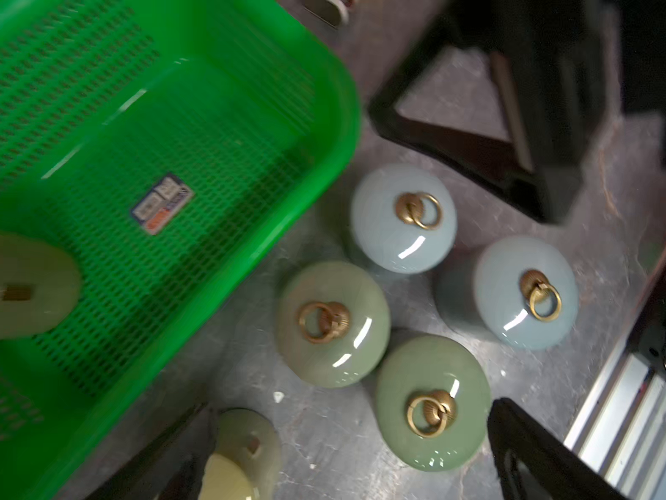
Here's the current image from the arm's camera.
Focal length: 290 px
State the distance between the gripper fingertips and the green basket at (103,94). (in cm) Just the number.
36.1
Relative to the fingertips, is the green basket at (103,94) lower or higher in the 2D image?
higher
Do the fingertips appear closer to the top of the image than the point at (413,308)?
no
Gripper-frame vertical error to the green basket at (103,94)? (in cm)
9.1 up
